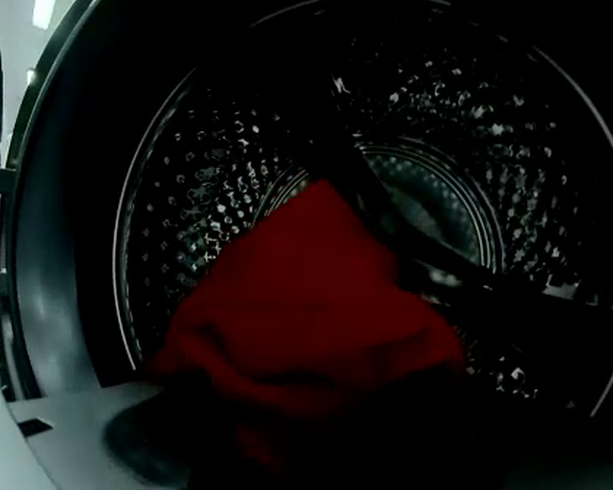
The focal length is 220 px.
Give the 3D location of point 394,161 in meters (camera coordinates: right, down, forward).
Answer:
(0.182, -0.174, 0.425)

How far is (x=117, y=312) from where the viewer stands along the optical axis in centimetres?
15.0

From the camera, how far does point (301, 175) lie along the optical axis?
0.488 m

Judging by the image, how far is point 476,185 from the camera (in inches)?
13.57

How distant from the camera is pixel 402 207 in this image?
42.0cm

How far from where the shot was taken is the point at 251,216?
0.464 metres

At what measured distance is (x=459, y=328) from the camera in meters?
0.358

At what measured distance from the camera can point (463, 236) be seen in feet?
1.227

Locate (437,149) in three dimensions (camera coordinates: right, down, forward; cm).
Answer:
(24.6, -18.3, 36.6)

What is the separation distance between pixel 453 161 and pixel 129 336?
1.748ft

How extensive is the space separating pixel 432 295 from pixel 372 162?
29.6cm

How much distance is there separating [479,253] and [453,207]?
0.100 m

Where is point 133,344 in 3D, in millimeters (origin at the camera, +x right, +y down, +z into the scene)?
(-152, 86, 151)

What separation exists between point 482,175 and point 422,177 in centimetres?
11.5

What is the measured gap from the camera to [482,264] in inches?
13.80

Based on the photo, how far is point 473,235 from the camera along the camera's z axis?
0.366 meters
